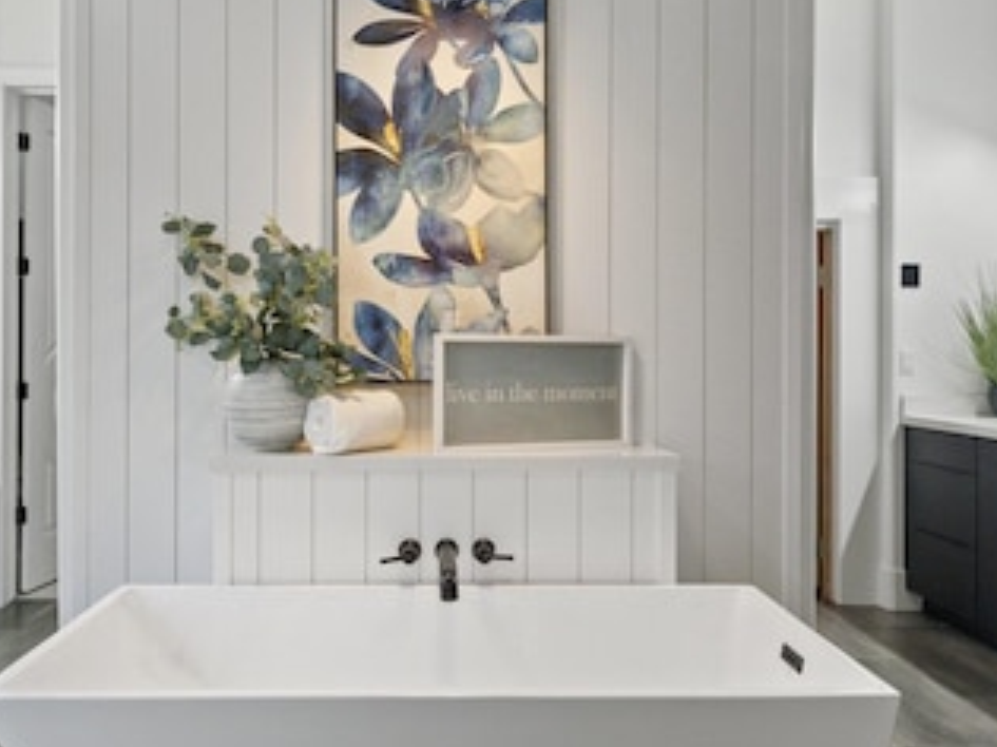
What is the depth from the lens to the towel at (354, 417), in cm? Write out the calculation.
Edges: (303, 425), (406, 415)
Physical size across the view ≈ 25.8 cm
Size in the image = √((406 - 303)² + (425 - 415)²) = 103 px
Focal length ≈ 980 px
Depth = focal length · physical size / size in the image = 980 · 25.8 / 103 = 245.5 cm
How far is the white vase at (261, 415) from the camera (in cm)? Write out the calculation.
Edges: (265, 366), (265, 452)
Physical size across the view ≈ 22.1 cm
Size in the image = 452 - 366 = 86 px
Depth = focal length · physical size / size in the image = 980 · 22.1 / 86 = 251.8 cm
